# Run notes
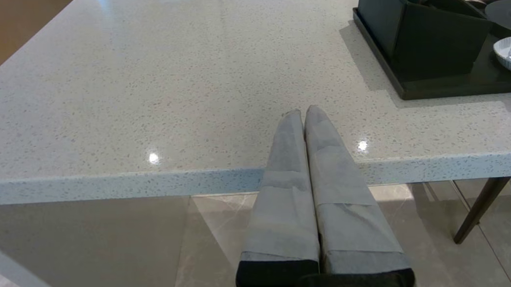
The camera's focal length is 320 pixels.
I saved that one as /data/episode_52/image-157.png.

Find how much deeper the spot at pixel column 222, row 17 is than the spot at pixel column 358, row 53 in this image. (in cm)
10.7 cm
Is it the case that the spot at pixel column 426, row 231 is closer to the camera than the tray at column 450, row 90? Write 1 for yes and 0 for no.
0
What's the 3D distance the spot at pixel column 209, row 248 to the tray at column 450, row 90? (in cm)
102.5 cm
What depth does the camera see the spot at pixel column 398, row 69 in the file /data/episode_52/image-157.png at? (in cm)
39.8 cm
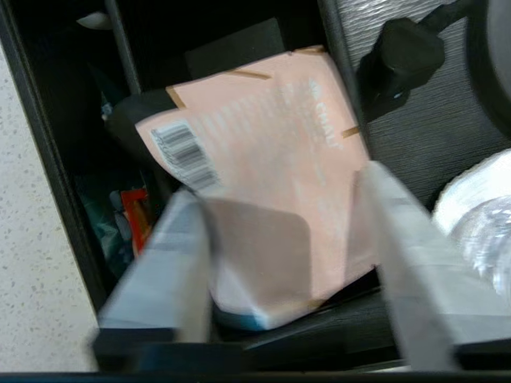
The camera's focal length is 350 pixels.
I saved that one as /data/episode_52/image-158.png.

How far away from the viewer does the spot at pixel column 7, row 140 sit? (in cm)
23.3 cm
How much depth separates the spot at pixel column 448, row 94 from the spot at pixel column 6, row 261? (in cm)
4.9 cm
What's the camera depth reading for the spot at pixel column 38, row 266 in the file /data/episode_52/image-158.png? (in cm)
24.4 cm
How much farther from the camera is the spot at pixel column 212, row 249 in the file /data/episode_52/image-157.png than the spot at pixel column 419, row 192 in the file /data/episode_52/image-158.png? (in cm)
98.3 cm
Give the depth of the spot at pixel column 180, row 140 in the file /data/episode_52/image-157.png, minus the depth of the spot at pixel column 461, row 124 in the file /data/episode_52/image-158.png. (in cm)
14.8 cm
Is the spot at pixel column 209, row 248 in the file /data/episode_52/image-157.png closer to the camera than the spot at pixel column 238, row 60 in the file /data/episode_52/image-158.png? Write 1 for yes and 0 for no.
0
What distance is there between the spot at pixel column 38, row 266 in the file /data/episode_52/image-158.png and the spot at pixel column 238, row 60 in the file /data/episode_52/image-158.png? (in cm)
20.0 cm
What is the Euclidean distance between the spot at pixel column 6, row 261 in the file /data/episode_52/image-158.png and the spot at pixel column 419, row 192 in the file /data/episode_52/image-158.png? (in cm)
28.6 cm
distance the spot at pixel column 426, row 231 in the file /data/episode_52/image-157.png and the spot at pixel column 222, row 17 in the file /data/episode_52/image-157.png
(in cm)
105.9 cm
